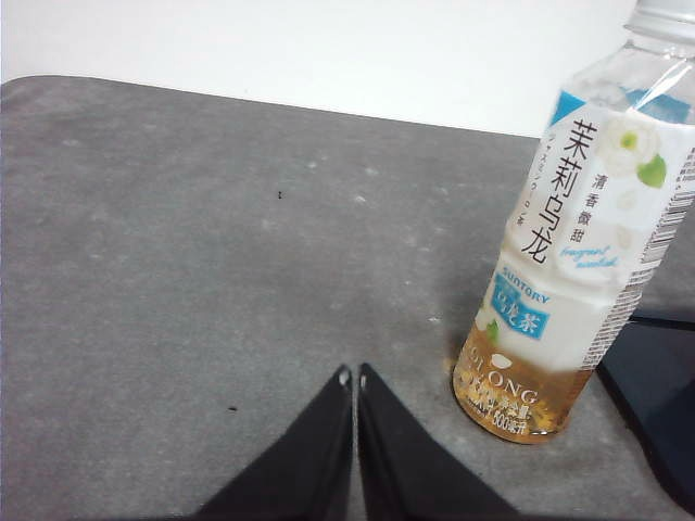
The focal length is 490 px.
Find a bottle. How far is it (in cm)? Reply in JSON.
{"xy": [609, 190], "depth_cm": 17.9}
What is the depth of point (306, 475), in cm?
7.5
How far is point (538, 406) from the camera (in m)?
0.231
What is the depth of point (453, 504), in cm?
6.7
